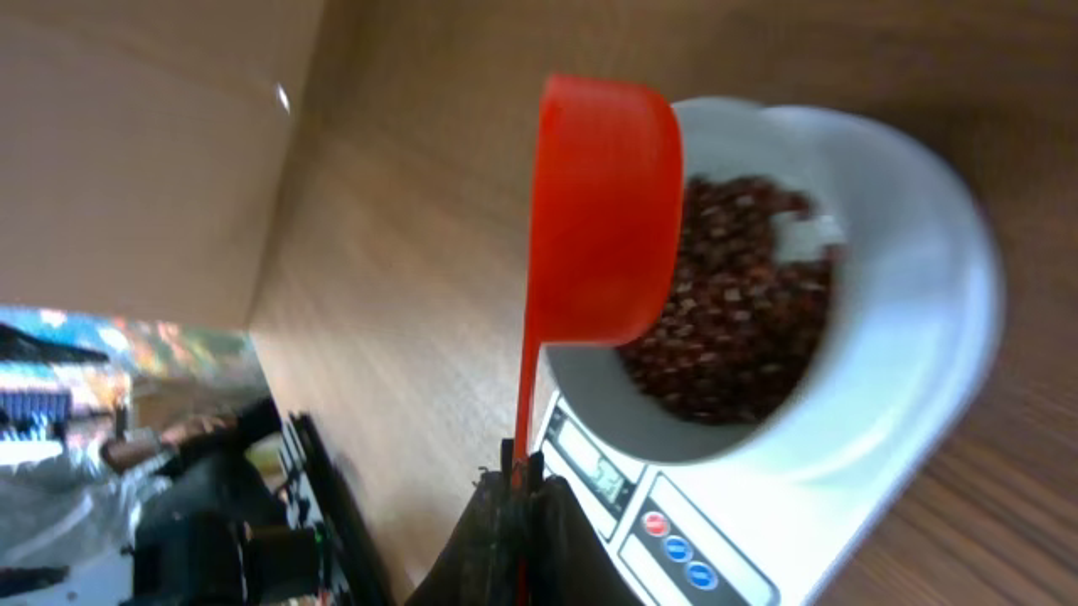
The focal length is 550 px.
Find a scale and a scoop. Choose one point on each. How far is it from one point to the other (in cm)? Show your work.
Scale: at (731, 529), depth ≈ 21.7 cm
Scoop: at (608, 154), depth ≈ 10.7 cm
Gap across the image ≈ 13.6 cm
Depth gap = 21.7 − 10.7 = 11.0 cm
Total distance = √(gap across the image² + depth gap²) = √(13.6² + 11.0²) = 17.5 cm
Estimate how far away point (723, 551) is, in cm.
22.0
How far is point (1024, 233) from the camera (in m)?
0.177
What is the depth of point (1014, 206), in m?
0.180
